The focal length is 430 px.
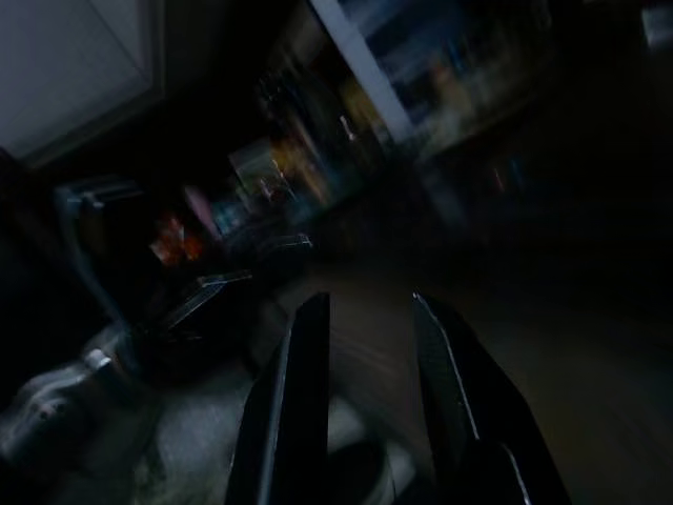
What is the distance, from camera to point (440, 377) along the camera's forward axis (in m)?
0.082

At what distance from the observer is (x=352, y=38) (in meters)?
0.746

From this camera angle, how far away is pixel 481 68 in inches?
20.01

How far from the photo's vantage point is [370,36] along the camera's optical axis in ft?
2.422

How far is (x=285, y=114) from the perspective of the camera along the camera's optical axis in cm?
106.6

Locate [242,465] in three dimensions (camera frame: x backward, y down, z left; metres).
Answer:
(-0.066, 0.034, 0.014)

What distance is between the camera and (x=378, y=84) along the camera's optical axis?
770 mm

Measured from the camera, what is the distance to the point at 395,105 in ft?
2.540

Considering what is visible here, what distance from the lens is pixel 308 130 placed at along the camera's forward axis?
1064mm

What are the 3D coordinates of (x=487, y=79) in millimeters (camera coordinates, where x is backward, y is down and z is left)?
(-513, -200, -185)

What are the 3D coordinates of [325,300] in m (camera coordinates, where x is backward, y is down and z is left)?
(-0.100, 0.013, 0.002)

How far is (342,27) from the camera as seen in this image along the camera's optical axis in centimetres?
74.4
